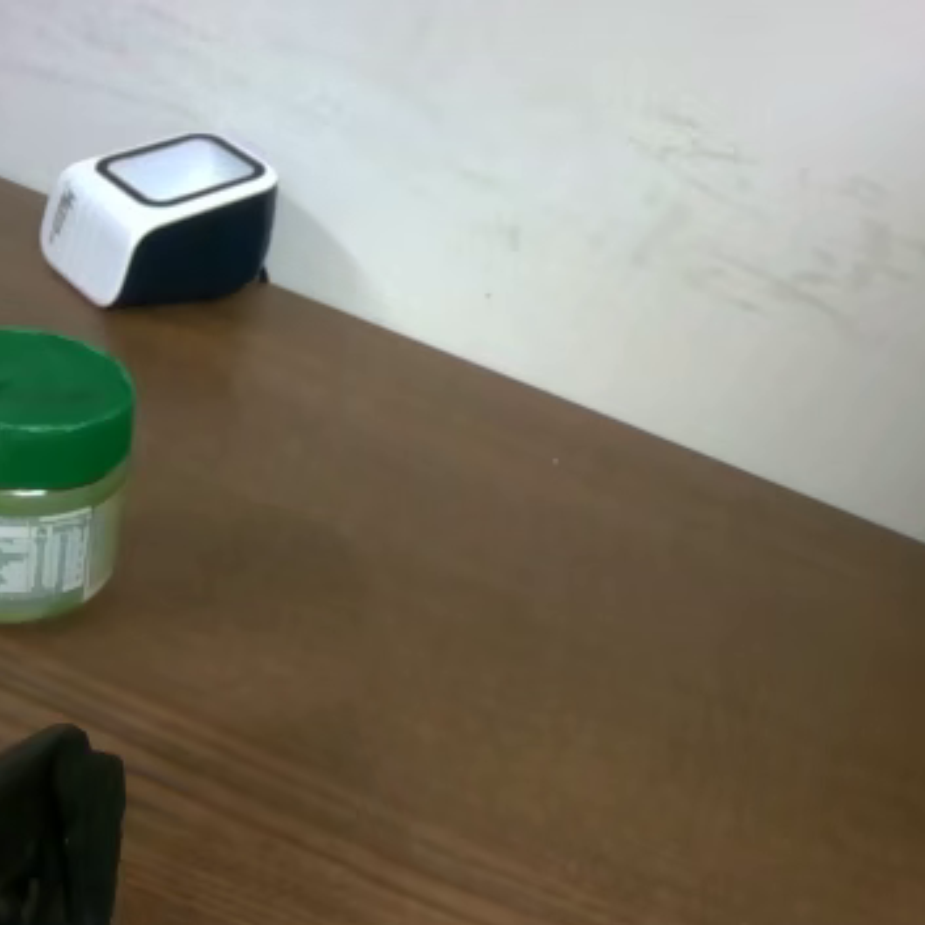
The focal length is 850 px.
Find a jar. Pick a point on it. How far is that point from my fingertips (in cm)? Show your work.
Where the fingertips would meet: pixel (514, 781), depth ≈ 9.5 cm
Jar: pixel (19, 396), depth ≈ 26.6 cm
Ahead = object depth - fingertip depth = 26.6 - 9.5 = 17.1 cm
Right of the fingertips ≈ -15.6 cm
Down from the fingertips ≈ -5.8 cm
Distance = sqrt(ahead^2 + right^2 + down^2) = sqrt(17.1^2 + (-15.6)^2 + (-5.8)^2) = 23.9 cm
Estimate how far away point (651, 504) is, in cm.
54.4
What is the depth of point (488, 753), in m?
0.32
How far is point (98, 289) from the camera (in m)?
0.51
